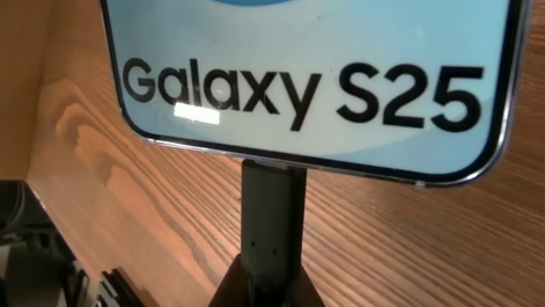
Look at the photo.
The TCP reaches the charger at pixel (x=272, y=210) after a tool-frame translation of zero centimetres right, three centimetres up and one centimetre back.
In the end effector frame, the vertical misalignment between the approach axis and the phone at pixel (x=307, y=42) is six centimetres up.
